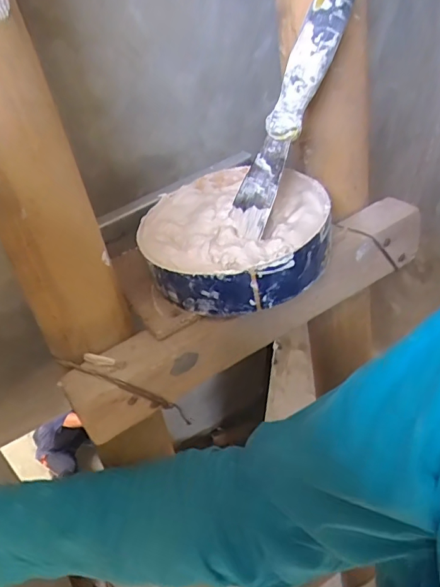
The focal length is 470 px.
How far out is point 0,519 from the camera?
0.338 m

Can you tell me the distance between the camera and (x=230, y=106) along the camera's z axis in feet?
1.496

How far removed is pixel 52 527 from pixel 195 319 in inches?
7.28

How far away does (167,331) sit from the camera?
33.0 cm

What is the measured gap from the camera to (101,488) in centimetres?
35.3

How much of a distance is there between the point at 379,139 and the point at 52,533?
598 mm

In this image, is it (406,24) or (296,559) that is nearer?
(296,559)

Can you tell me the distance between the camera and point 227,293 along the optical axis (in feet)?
1.028

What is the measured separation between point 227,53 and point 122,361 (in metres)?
0.278

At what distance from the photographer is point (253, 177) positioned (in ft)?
1.198

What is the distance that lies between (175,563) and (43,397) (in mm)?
265

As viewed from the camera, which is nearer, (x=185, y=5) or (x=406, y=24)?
(x=185, y=5)

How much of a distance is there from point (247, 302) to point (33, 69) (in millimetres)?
185

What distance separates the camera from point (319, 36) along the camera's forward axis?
0.312 meters

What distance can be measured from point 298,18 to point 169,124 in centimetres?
14.5

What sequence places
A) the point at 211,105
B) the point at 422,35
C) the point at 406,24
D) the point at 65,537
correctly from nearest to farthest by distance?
1. the point at 65,537
2. the point at 211,105
3. the point at 406,24
4. the point at 422,35

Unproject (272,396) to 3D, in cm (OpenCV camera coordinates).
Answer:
(20.1, 39.1, 179.9)

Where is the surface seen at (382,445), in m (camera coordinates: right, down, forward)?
(0.082, 0.077, 0.238)

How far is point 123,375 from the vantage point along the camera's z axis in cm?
31.1

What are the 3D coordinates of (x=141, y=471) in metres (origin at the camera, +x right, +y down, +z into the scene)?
(-0.061, 0.138, 0.364)

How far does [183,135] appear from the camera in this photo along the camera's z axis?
0.443 m

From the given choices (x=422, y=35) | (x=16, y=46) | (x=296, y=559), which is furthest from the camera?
(x=422, y=35)

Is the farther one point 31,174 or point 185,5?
point 185,5
